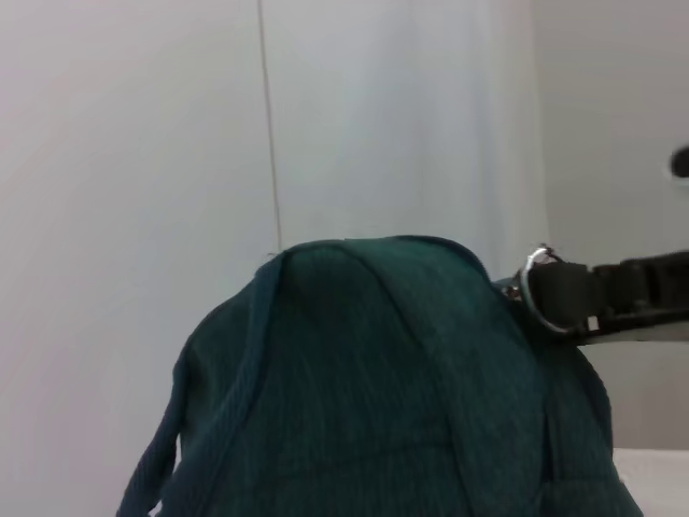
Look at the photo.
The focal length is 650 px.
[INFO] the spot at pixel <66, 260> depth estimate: 16.6in
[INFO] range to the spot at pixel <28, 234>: 15.8in
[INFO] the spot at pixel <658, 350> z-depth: 56.1in
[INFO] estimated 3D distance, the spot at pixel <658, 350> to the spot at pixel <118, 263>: 51.0in
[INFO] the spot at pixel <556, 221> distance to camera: 59.7in
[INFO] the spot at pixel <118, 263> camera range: 18.0in
